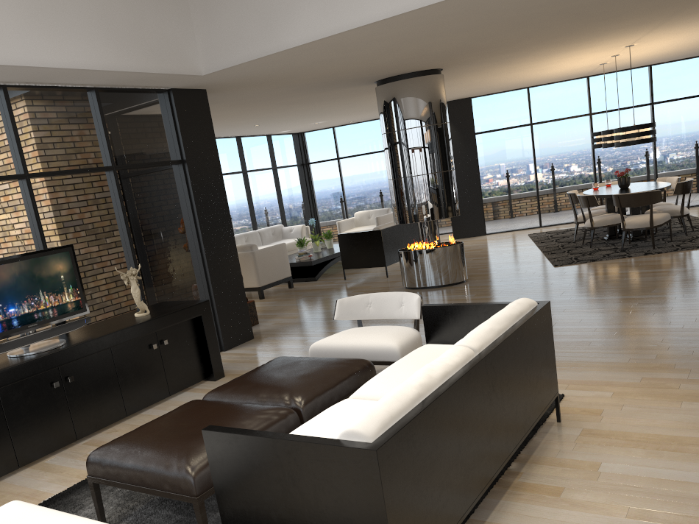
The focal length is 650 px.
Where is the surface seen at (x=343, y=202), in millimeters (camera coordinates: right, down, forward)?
(-146, -1356, 15173)

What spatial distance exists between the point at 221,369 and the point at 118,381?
41.5 inches

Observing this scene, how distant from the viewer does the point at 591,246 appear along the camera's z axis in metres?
9.75

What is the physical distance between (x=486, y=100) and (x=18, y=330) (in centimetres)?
1054

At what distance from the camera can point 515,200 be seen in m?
13.3

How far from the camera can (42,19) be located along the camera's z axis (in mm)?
4868

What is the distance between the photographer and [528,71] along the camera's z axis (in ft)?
33.6

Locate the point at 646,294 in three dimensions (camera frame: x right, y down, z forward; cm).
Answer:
(299, 33, 657)

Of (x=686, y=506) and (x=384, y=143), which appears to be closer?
(x=686, y=506)

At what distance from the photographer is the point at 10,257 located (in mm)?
4668

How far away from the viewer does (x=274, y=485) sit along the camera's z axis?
7.75ft

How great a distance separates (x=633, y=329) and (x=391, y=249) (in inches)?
201

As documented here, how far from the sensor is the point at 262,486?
240 centimetres

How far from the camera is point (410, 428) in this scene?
2281mm

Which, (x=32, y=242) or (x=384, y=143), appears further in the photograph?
(x=384, y=143)

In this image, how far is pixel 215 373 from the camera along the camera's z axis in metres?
5.85

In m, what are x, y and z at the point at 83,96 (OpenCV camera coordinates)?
(-2.35, -1.45, 5.85)

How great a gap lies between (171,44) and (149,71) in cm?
39

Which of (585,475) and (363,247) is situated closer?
(585,475)

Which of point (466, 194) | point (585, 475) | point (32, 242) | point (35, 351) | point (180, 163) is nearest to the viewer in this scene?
point (585, 475)

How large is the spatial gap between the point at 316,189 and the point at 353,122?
1.73 m

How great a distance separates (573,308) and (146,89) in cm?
469

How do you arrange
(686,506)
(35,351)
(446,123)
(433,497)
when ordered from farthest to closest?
1. (446,123)
2. (35,351)
3. (686,506)
4. (433,497)
